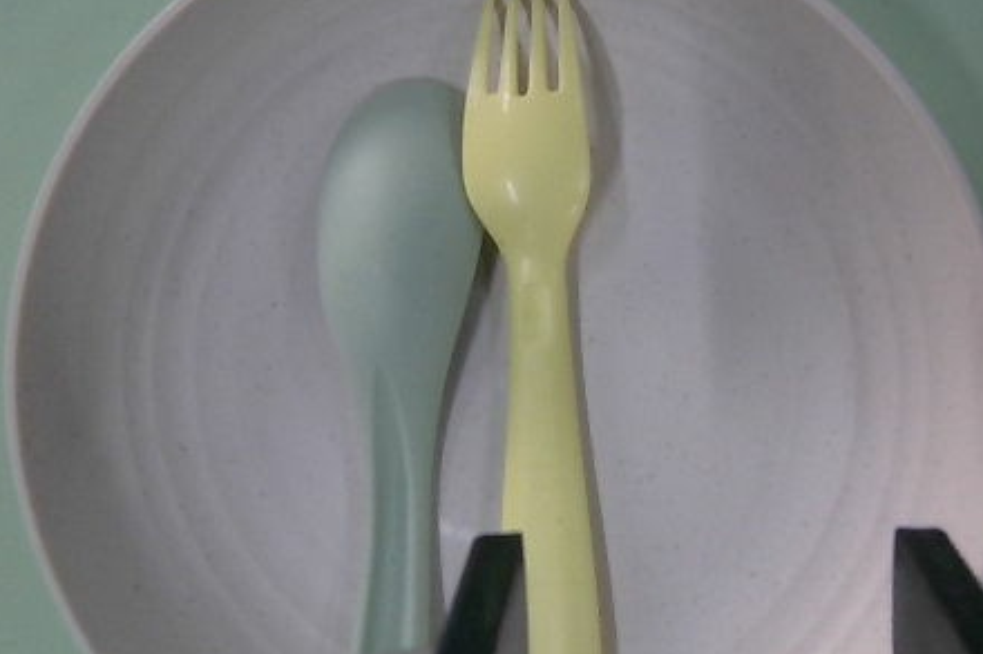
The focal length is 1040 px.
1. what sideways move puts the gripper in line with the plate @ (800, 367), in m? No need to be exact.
My estimate is 0.02 m right.
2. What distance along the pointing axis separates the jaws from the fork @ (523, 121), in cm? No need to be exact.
Roughly 6 cm.
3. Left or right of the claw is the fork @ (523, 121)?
My answer: left.
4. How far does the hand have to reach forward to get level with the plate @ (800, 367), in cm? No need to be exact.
6 cm in the pointing direction.
